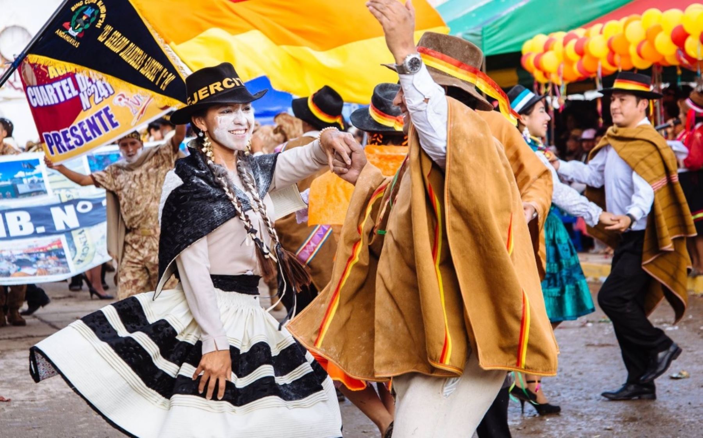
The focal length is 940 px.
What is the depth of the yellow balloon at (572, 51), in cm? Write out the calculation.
Edge pixels: (572, 39), (575, 61)
Physical span ≈ 27.6 cm
Span in the image = sqrt((575 - 572)^2 + (61 - 39)^2) = 22 px
Distance = focal length * physical span / span in the image = 940 * 27.6 / 22 = 1179.3 cm
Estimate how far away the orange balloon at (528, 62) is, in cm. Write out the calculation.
Edge pixels: (531, 51), (531, 74)
Physical span ≈ 29.5 cm
Span in the image = 74 - 51 = 23 px
Distance = focal length * physical span / span in the image = 940 * 29.5 / 23 = 1205.7 cm
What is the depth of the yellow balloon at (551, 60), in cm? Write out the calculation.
Edge pixels: (550, 50), (550, 73)
Physical span ≈ 27.8 cm
Span in the image = 73 - 50 = 23 px
Distance = focal length * physical span / span in the image = 940 * 27.8 / 23 = 1136.2 cm
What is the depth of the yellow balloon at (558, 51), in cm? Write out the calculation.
Edge pixels: (555, 40), (561, 61)
Physical span ≈ 27.2 cm
Span in the image = sqrt((561 - 555)^2 + (61 - 40)^2) = 22 px
Distance = focal length * physical span / span in the image = 940 * 27.2 / 22 = 1162.2 cm
